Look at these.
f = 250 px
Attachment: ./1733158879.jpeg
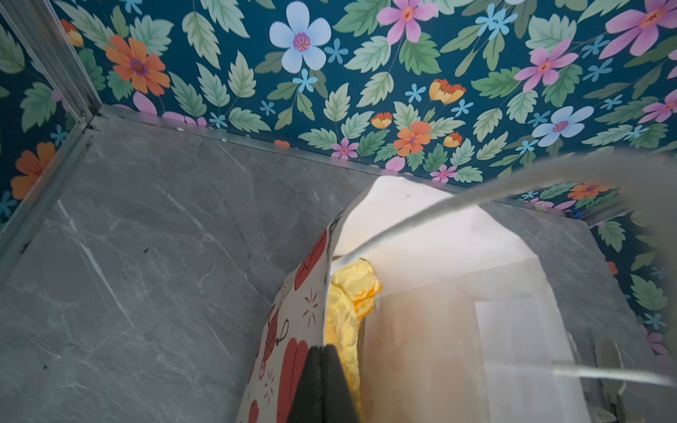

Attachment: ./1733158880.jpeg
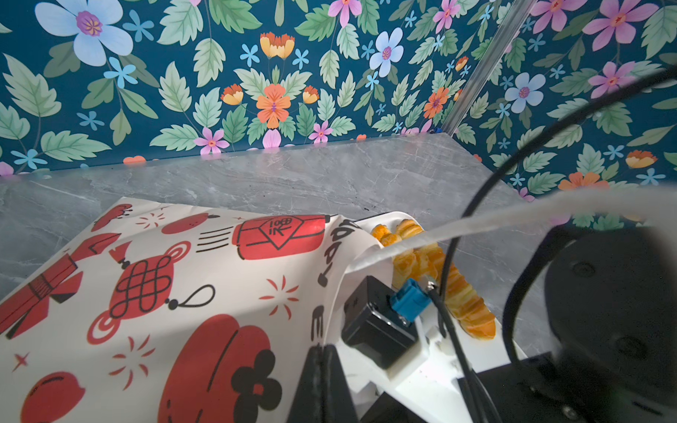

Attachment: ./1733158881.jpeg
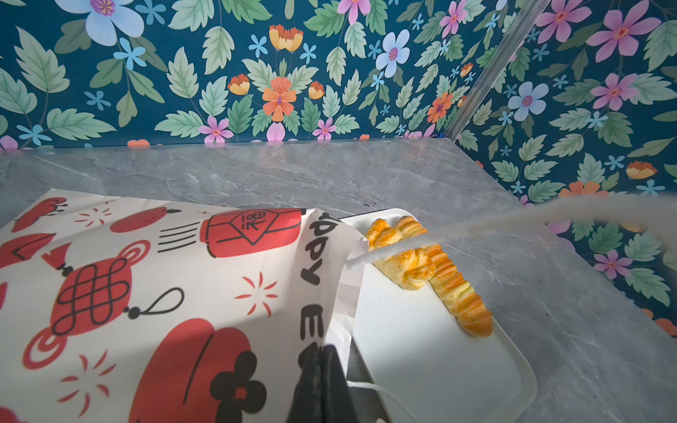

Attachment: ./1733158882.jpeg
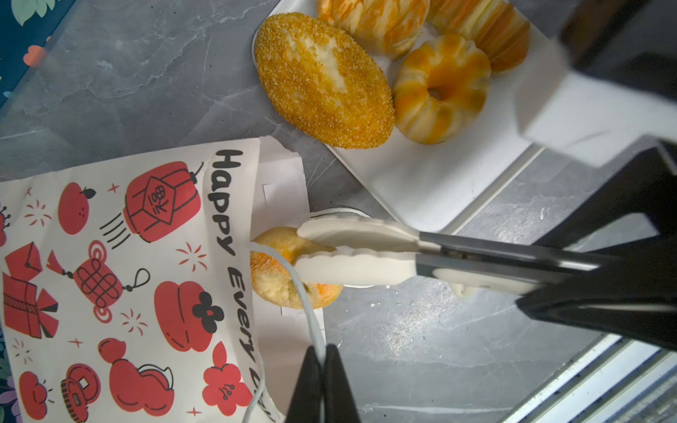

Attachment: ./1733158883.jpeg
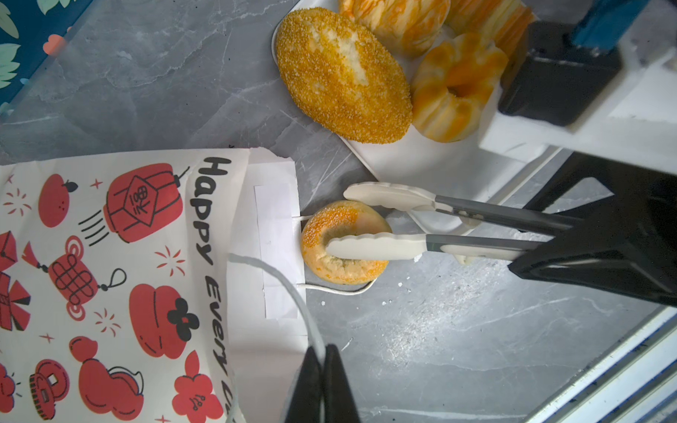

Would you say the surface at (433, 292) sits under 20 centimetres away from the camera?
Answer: no
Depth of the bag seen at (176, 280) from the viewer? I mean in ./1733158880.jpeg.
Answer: The camera is 16.9 centimetres from the bag seen at (176, 280).
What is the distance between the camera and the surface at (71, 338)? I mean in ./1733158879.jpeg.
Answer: I'd say 26.3 centimetres.
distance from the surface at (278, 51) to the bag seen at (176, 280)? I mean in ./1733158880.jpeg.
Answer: Close to 41.0 centimetres.
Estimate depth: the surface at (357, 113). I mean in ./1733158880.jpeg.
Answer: About 62.3 centimetres.
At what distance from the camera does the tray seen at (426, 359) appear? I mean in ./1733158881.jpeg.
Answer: Around 31.6 centimetres.
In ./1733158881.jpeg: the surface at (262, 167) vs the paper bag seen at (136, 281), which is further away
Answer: The surface at (262, 167), I'd say.
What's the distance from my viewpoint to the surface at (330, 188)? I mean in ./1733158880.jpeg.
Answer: Close to 49.4 centimetres.
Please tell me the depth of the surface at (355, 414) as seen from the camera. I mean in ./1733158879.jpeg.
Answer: Roughly 6.3 centimetres from the viewpoint.
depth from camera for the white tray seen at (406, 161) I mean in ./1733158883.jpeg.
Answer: About 28.7 centimetres.
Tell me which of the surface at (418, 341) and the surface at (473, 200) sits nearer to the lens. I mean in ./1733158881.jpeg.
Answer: Going with the surface at (418, 341).
